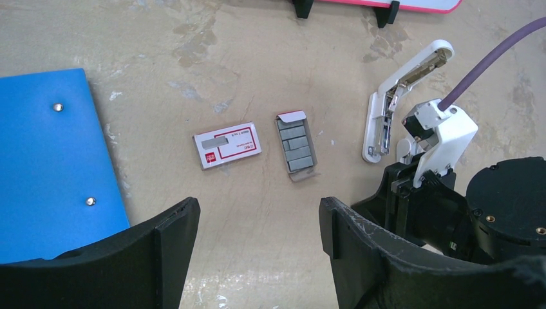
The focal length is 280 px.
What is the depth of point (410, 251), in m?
0.078
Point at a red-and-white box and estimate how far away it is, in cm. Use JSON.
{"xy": [228, 144], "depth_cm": 30.2}
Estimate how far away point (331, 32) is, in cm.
39.5
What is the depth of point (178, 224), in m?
0.114
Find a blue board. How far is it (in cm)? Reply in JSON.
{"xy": [55, 163], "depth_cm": 23.6}
